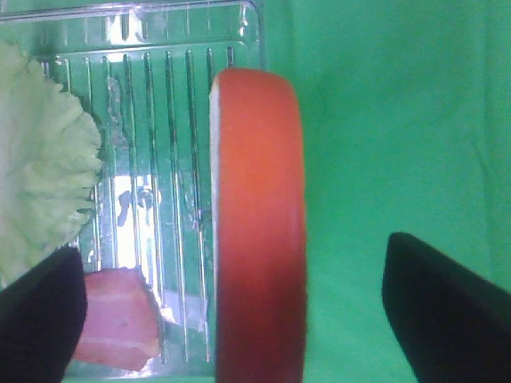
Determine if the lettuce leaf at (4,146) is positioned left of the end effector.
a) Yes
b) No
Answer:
a) Yes
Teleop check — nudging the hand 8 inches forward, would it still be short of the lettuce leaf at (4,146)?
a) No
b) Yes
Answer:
a) No
